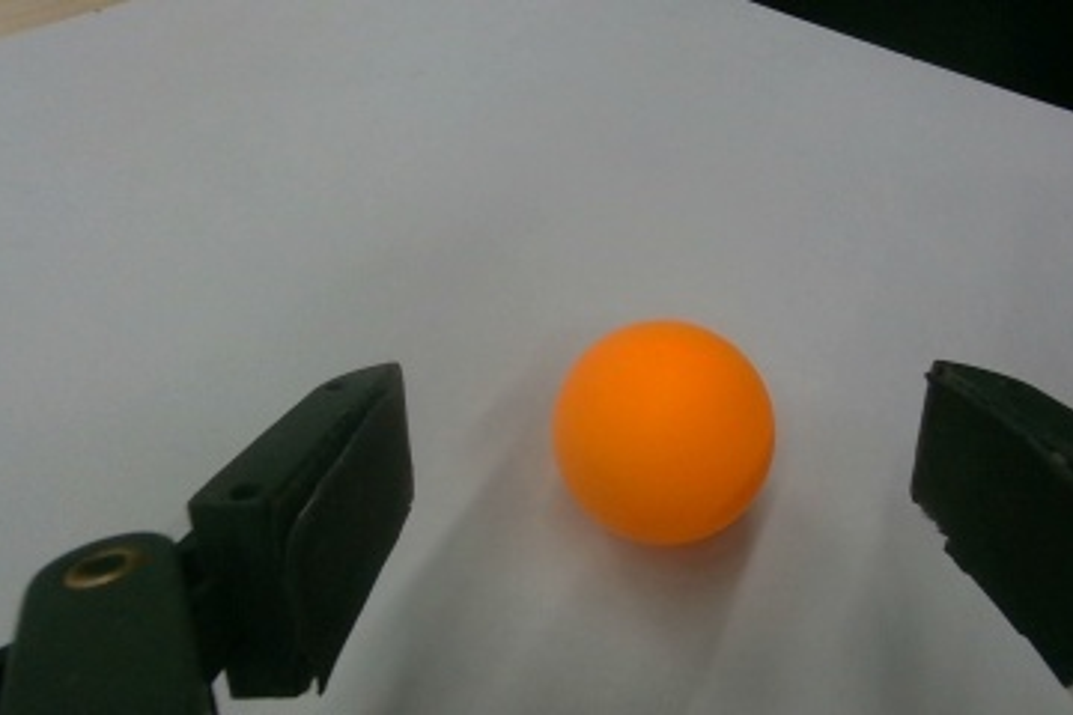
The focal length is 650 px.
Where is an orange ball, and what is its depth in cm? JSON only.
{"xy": [666, 433], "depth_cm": 10.2}
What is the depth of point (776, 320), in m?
0.17
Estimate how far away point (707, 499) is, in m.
0.10
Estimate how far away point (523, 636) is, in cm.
11.2
